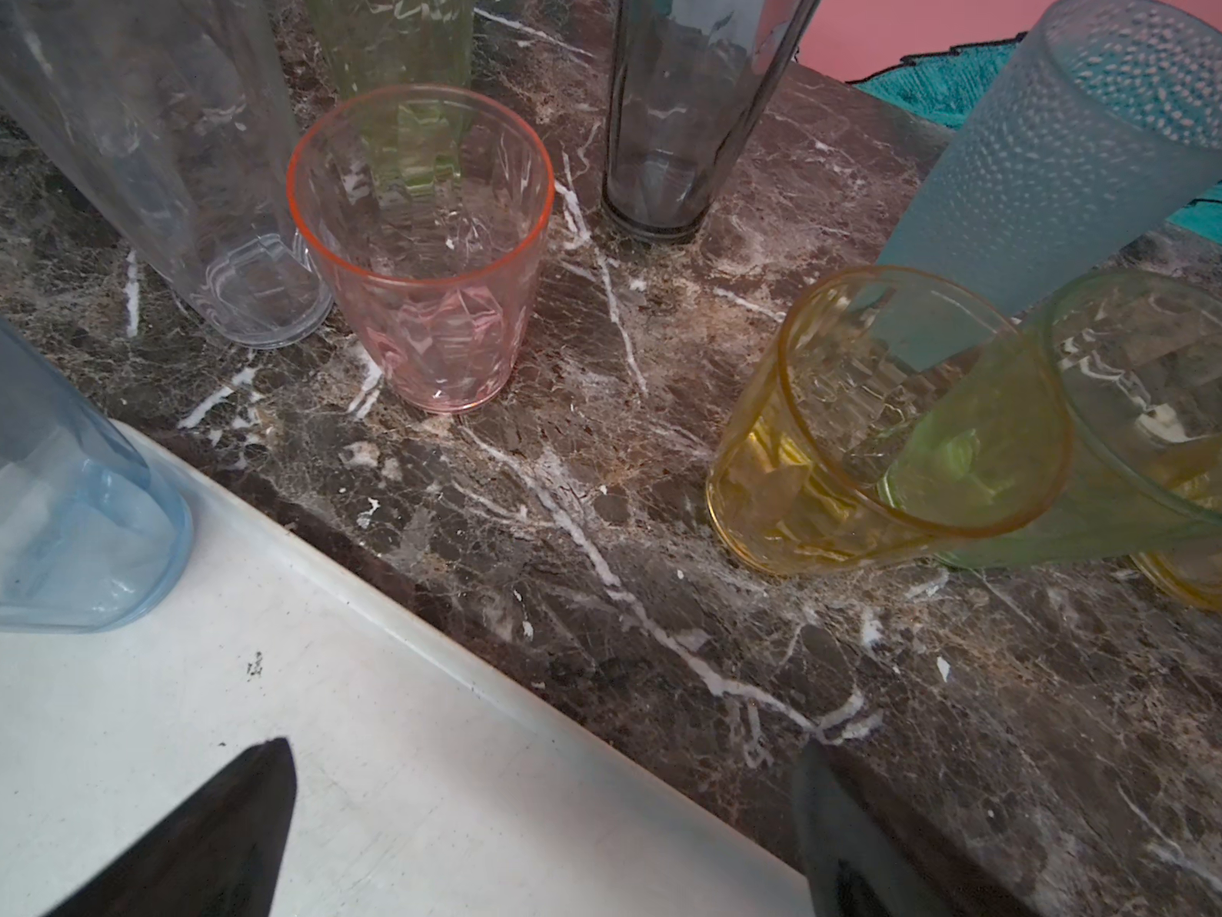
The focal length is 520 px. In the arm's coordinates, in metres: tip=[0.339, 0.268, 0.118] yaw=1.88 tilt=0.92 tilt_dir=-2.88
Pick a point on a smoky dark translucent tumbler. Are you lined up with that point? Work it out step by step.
Smoky dark translucent tumbler: at (702, 55)
Where the gripper would land if it went straight down: (518, 760)
Offset right in the picture ≈ 0.069 m
Offset up in the picture ≈ 0.233 m
Picture right, in the arm's axes = (cos(yaw), sin(yaw)) = (cos(1.88), sin(1.88)) = (-0.304, 0.953)
Picture up, in the arm's axes = (-sin(yaw), cos(yaw)) = (-0.953, -0.304)
Move = offset right * picture right + offset up * picture up = 0.069 * (-0.304, 0.953) + 0.233 * (-0.953, -0.304) = (-0.243, -0.005) m
Target = tip + move = (0.339, 0.268) + (-0.243, -0.005) = (0.096, 0.263) m
Length of the move = sqrt((-0.243)^2 + (-0.005)^2) = 0.243 m
Lined up (within 0.02 m)? 0.243 >= 0.02, so no
